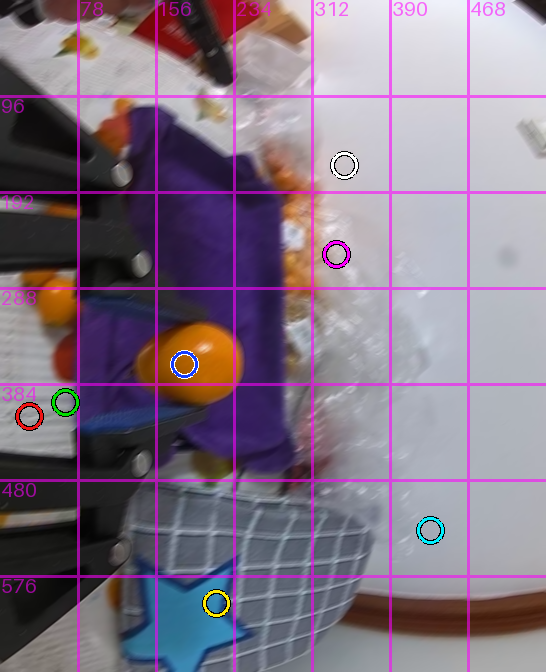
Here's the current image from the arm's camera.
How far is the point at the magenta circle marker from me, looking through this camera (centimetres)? 45.2
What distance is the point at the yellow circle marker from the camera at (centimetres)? 20.1
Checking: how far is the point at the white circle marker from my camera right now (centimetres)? 53.0
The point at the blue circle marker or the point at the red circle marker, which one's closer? point at the blue circle marker
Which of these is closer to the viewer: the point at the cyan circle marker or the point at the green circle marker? point at the green circle marker
